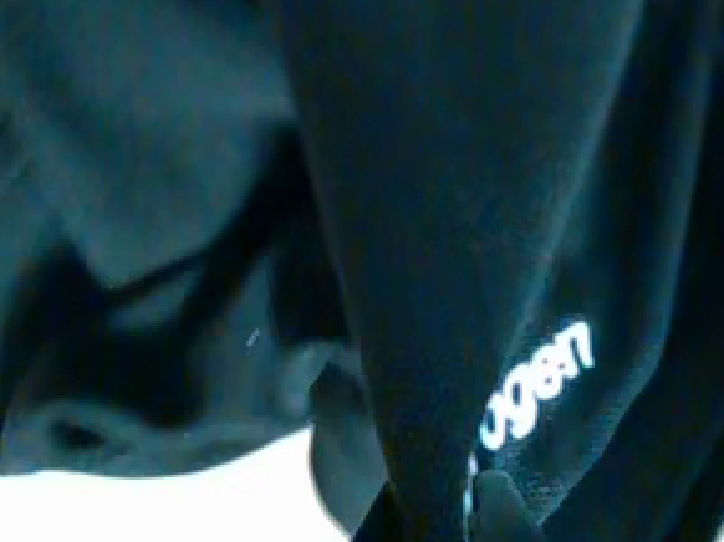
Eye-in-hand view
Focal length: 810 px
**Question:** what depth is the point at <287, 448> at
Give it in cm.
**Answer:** Around 25.3 cm.

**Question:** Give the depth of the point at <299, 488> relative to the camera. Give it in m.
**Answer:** The camera is 0.265 m from the point at <299, 488>.

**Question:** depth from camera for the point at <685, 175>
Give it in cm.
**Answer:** Its depth is about 22.1 cm.

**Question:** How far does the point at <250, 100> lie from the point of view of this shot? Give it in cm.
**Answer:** 17.4 cm, roughly.

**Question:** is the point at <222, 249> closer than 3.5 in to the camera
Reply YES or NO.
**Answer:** NO

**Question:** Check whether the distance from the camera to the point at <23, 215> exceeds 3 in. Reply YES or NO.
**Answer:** YES

